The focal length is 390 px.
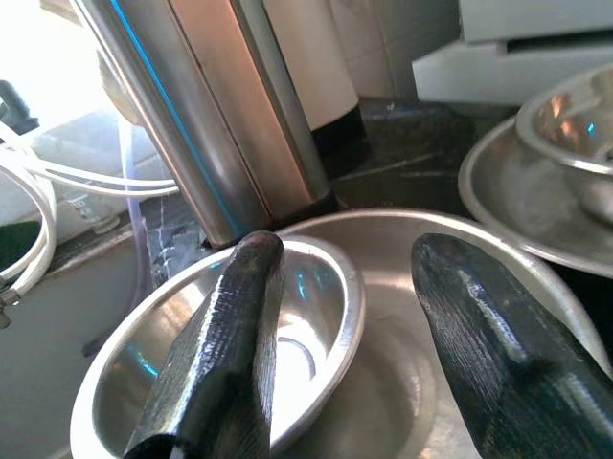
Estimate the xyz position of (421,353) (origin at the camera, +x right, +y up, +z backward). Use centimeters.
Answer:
(4.9, -5.6, -16.4)

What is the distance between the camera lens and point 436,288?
81 millimetres

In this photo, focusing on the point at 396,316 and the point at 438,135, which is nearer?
the point at 396,316

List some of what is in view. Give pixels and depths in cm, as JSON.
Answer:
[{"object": "small steel bowl", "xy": [144, 372], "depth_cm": 17.4}]

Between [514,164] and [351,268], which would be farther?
[514,164]

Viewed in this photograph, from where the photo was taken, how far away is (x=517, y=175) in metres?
0.212

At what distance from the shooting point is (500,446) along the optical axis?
0.204ft

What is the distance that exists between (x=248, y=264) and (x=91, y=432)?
0.110 metres

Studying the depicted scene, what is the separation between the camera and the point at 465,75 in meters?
0.453

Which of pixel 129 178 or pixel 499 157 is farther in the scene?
pixel 129 178

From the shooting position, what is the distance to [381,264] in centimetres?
20.2

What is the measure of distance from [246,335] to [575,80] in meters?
0.237

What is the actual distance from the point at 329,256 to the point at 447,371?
0.310 ft

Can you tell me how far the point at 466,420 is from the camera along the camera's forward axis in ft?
0.234

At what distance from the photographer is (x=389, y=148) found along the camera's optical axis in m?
0.366

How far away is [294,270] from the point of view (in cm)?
18.7

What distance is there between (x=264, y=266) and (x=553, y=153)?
0.457ft

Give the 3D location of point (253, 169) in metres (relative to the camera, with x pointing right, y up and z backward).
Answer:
(-0.040, 0.040, -0.281)
